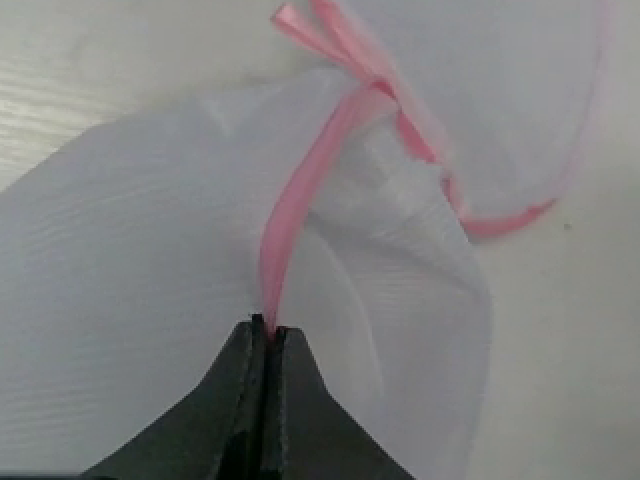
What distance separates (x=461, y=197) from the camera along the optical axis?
0.329 meters

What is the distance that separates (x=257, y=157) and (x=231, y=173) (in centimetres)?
1.2

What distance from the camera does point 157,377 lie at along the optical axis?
11.58 inches

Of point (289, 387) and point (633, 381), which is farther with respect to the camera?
point (633, 381)

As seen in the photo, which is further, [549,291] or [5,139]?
[549,291]

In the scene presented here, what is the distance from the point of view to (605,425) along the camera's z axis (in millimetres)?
352

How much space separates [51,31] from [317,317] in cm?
14.6

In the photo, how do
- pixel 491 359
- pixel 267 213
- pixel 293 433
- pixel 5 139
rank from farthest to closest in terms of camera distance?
pixel 491 359 > pixel 267 213 > pixel 5 139 > pixel 293 433

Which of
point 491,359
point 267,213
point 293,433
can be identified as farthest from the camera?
point 491,359

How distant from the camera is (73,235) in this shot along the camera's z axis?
0.930 ft

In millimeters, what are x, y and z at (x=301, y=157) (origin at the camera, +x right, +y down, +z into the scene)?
(-8, -32, 306)

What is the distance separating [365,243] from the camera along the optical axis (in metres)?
0.313

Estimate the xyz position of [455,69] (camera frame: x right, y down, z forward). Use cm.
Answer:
(5.6, -7.1, 32.9)

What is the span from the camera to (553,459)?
1.132 ft

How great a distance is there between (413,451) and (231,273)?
106 mm

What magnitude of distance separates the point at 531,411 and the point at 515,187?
9.8 cm

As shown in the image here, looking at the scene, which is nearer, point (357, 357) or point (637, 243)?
point (357, 357)

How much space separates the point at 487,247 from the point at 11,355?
0.194 m

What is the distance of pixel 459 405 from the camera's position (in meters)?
0.330

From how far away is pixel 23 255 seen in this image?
27.9 centimetres

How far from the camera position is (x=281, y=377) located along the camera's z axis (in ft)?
0.372

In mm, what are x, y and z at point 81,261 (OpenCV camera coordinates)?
(-87, 8, 284)

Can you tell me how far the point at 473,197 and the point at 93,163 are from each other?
155mm
